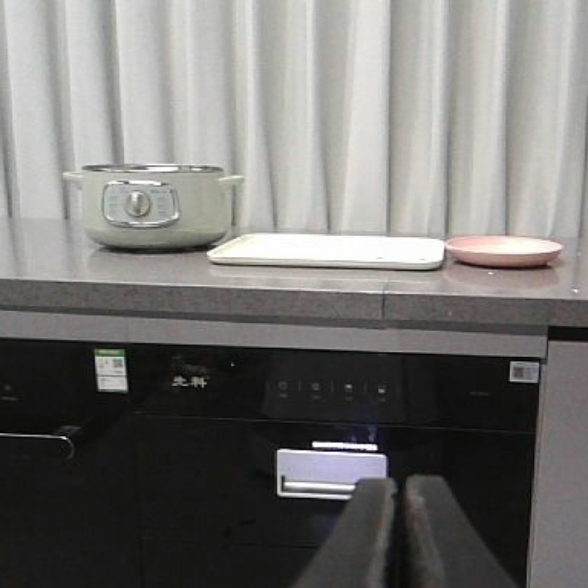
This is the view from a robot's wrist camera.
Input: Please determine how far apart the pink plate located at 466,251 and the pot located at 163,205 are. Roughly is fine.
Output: 0.5 meters
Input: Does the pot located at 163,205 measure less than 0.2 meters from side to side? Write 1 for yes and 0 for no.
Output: 1
